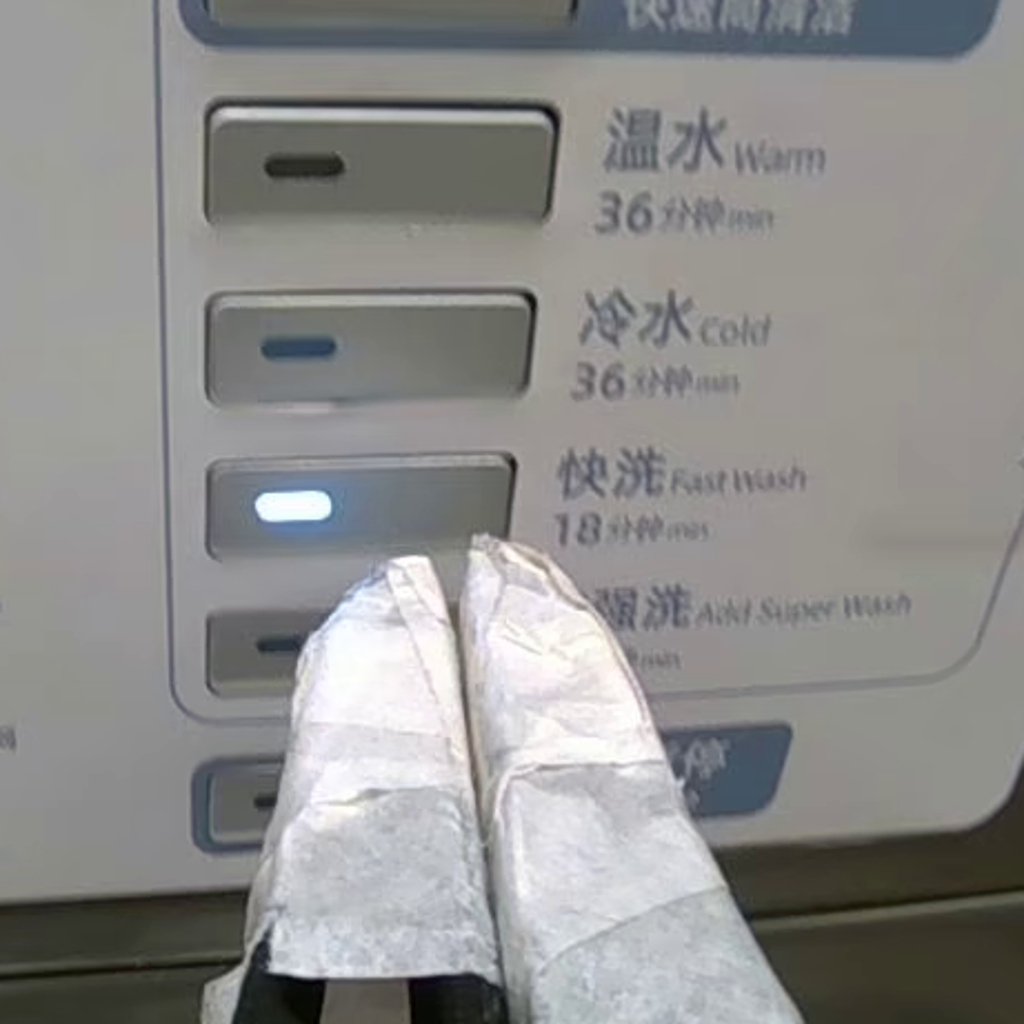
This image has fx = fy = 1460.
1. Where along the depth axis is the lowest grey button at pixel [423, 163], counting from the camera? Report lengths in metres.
0.123 m
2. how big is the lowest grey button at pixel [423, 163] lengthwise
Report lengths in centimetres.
2.9 cm
